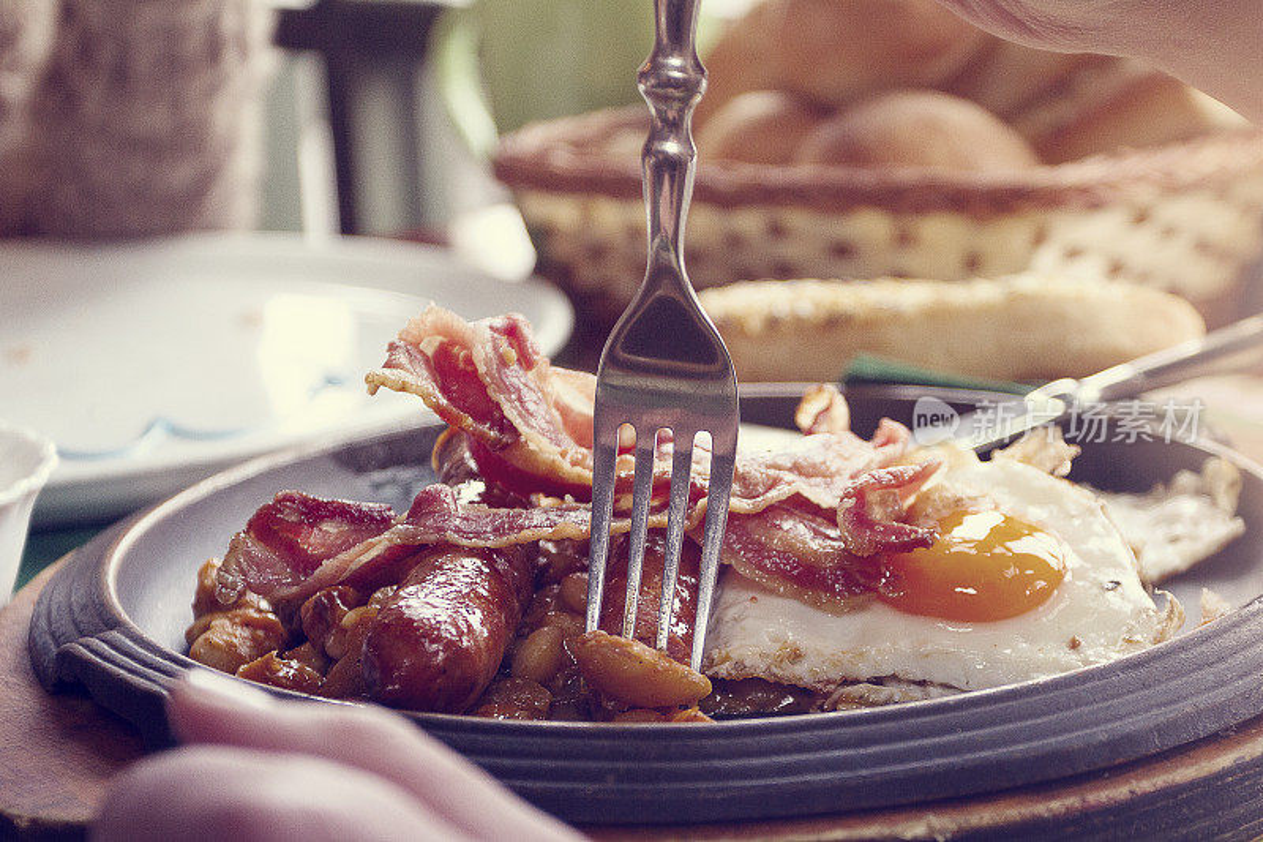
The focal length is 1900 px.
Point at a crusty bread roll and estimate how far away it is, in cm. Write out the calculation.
Pixel: (943, 327)
Edge pixels: (720, 327), (1203, 327)
Span in pixels = 1203 − 720 = 483 px
True span ≈ 14.3 cm
Distance = focal length × true span ÷ span in pixels = 1900 × 14.3 ÷ 483 = 56.3 cm
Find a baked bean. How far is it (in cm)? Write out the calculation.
Pixel: (637, 672)
Edge pixels: (572, 648), (704, 695)
Span in pixels = √((704 − 572)² + (695 − 648)²) = 140 px
True span ≈ 2.3 cm
Distance = focal length × true span ÷ span in pixels = 1900 × 2.3 ÷ 140 = 31.2 cm
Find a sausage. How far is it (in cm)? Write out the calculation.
Pixel: (447, 627)
Edge pixels: (381, 702), (520, 547)
Span in pixels = √((520 − 381)² + (702 − 547)²) = 208 px
True span ≈ 3.4 cm
Distance = focal length × true span ÷ span in pixels = 1900 × 3.4 ÷ 208 = 31.1 cm
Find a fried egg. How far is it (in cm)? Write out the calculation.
Pixel: (960, 599)
Edge pixels: (704, 661), (1131, 556)
Span in pixels = √((1131 − 704)² + (661 − 556)²) = 440 px
True span ≈ 7.9 cm
Distance = focal length × true span ÷ span in pixels = 1900 × 7.9 ÷ 440 = 34.1 cm
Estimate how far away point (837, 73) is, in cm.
66.5
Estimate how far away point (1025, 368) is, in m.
0.561
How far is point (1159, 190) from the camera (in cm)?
59.1
